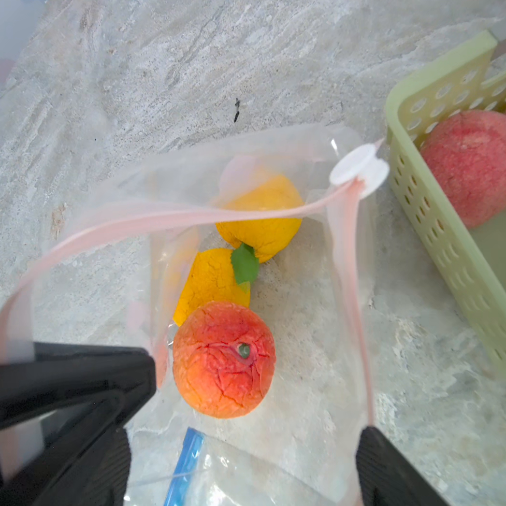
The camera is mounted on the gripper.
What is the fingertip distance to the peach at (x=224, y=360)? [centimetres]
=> approx. 8.2 centimetres
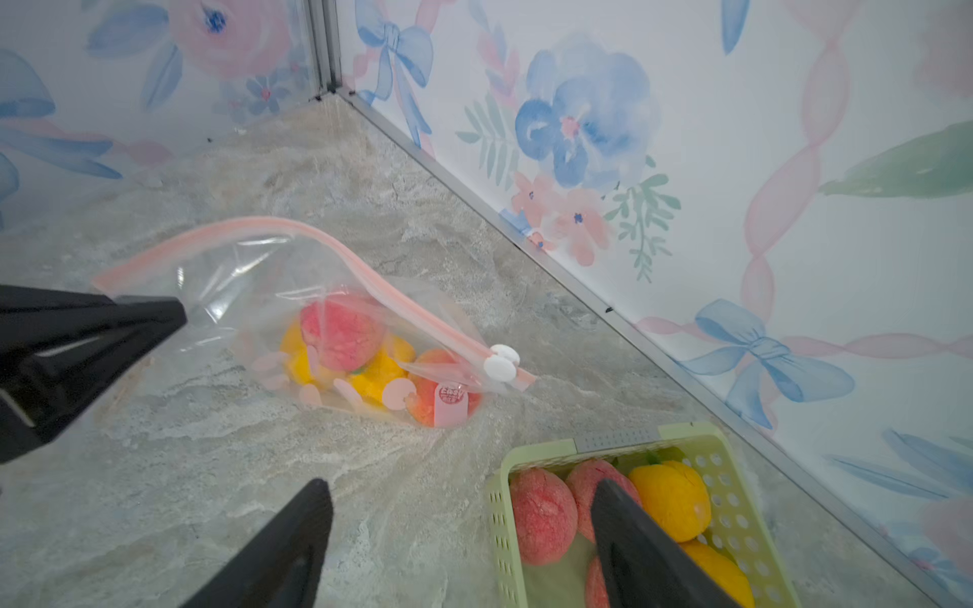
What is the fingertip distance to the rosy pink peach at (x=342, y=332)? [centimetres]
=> approx. 17.2 centimetres
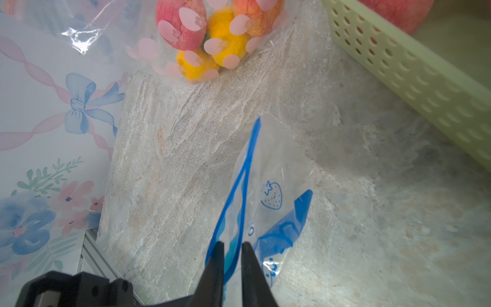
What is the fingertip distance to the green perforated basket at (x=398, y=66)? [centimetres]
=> approx. 17.3 centimetres
